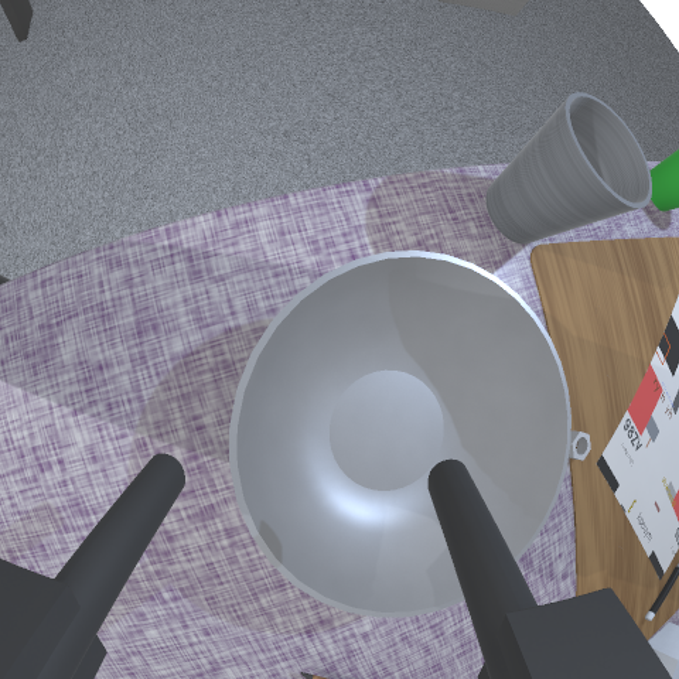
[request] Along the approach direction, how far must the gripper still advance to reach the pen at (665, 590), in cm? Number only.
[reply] 9.0
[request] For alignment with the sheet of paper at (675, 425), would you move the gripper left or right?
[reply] right
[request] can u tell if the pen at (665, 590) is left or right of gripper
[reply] right
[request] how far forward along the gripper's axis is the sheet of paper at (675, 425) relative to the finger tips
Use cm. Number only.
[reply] 15.6
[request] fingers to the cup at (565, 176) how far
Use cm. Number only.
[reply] 19.0
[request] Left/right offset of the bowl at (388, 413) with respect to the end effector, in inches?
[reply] right 1.5
